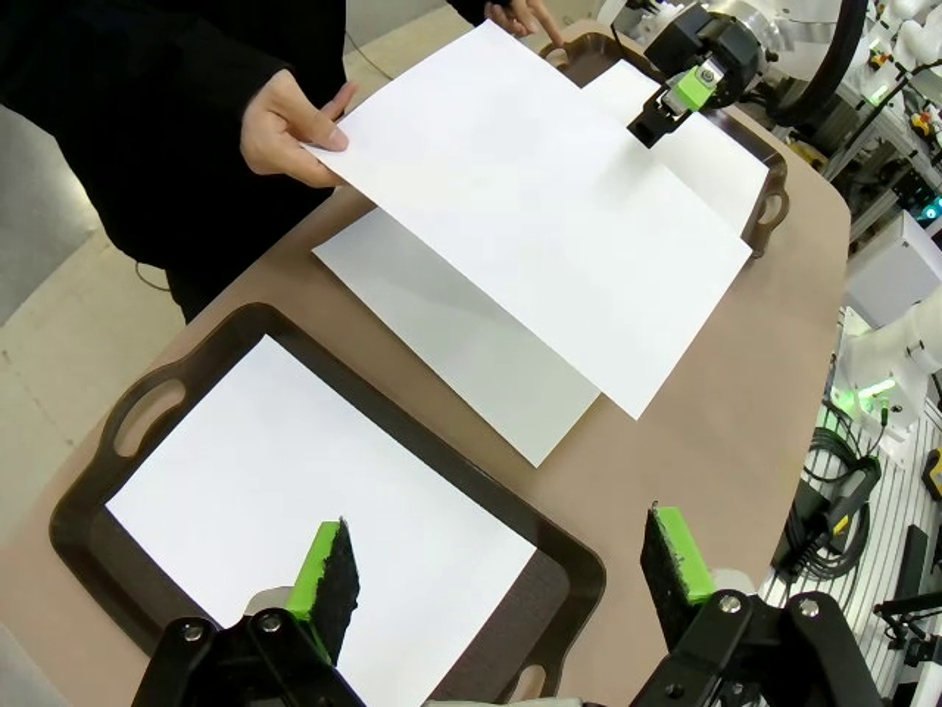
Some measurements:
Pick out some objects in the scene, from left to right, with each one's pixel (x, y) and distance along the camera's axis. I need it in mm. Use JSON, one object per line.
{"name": "dark brown tray", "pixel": [543, 611], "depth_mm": 403}
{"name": "dark brown tray", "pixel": [590, 55], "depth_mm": 735}

